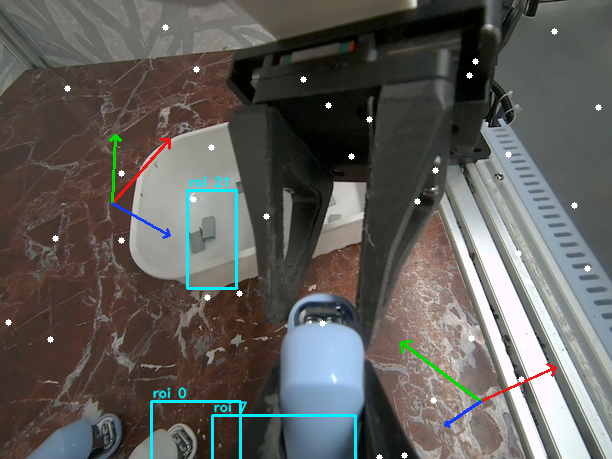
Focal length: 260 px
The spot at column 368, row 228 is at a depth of 80 millimetres.
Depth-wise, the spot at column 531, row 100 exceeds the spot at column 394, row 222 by 275 millimetres.
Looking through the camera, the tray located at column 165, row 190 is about 297 millimetres away.
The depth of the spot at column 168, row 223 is 288 millimetres.
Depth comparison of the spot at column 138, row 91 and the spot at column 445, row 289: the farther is the spot at column 138, row 91.
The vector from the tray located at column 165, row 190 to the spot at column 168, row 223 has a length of 37 millimetres.
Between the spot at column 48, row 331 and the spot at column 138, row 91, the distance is 384 millimetres.
